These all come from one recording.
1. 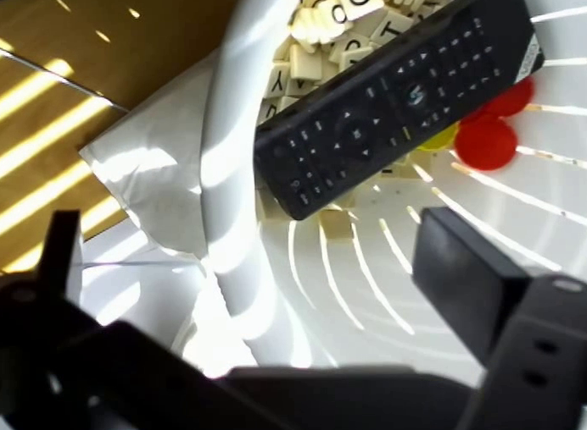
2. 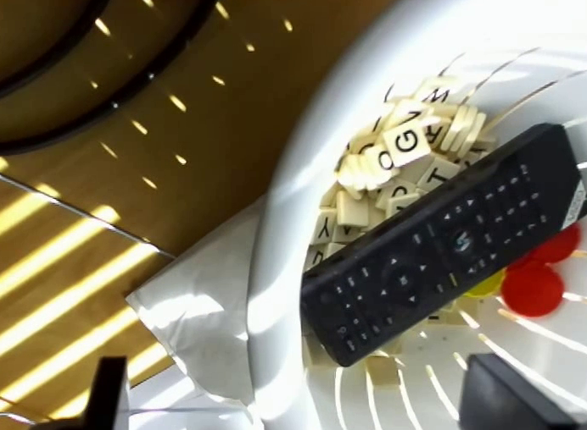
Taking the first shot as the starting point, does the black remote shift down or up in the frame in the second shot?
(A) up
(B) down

B

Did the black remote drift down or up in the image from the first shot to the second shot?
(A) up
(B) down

B

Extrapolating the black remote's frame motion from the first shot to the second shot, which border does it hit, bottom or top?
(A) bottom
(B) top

A

